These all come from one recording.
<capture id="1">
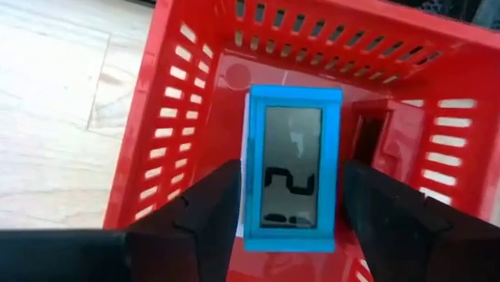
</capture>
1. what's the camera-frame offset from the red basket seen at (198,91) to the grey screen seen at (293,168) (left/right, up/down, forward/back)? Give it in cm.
3.9 cm right / 3.0 cm down / 2.6 cm back
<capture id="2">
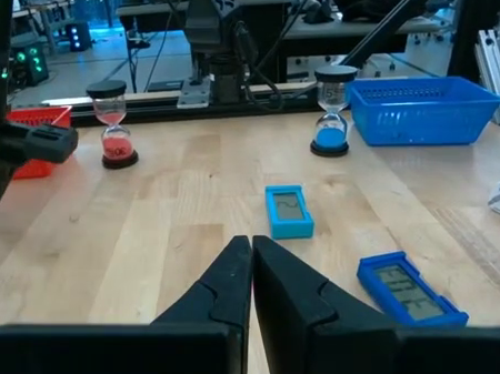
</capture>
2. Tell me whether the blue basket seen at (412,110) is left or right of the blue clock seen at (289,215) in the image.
Right
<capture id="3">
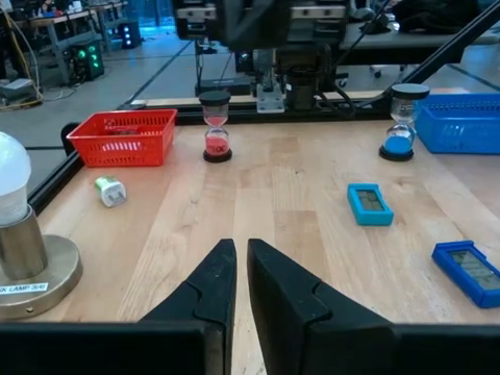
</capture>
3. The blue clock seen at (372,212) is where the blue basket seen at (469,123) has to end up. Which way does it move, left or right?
Left
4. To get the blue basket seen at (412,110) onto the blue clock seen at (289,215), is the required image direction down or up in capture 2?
Down
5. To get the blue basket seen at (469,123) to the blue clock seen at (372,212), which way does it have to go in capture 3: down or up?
Down
